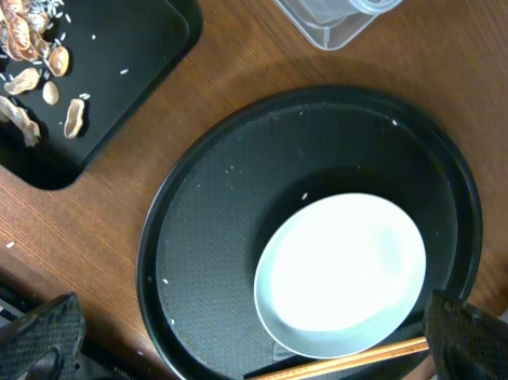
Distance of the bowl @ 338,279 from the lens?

The depth is 37.8 cm.

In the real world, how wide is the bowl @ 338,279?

Approximately 19.1 cm.

